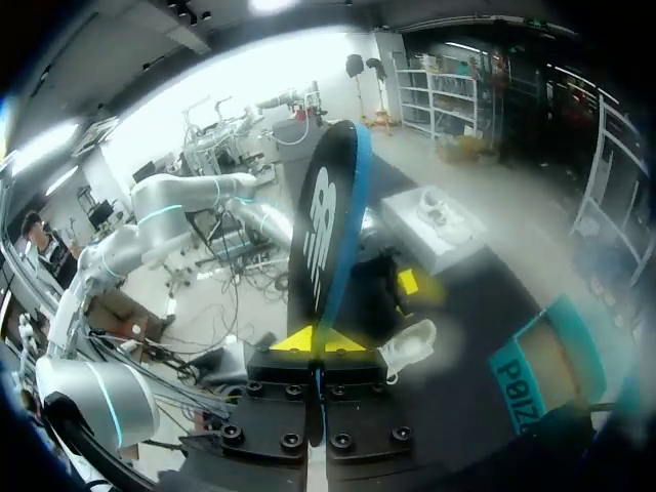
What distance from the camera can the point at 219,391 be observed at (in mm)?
938

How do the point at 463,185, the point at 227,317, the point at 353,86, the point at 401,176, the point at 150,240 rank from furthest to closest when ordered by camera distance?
the point at 353,86, the point at 463,185, the point at 227,317, the point at 401,176, the point at 150,240

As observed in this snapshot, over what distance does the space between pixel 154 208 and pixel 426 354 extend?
748 mm

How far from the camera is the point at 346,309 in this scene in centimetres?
66.5

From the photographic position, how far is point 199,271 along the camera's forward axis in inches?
87.57

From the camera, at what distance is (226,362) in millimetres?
1036

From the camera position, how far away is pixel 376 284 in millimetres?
701

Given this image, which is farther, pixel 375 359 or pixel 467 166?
pixel 467 166

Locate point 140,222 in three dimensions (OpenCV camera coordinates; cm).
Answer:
(-39.5, -5.6, 35.1)

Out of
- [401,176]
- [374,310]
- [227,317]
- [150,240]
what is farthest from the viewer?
[227,317]

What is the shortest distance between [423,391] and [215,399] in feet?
3.236

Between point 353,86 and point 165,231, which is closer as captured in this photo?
point 165,231

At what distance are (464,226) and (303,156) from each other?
1478 millimetres

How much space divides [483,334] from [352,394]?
64.1 centimetres

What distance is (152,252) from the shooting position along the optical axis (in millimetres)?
378

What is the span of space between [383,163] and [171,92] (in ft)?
13.857

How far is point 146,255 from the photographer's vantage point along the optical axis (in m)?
0.382

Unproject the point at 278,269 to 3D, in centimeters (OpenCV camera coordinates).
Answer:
(-39.0, 18.7, 193.6)

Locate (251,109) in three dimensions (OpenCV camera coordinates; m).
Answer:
(-0.487, -0.975, 1.232)

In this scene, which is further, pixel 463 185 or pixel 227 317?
pixel 463 185

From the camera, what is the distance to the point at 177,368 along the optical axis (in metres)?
1.053

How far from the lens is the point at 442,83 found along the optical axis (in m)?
2.497

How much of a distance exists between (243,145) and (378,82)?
10.854ft
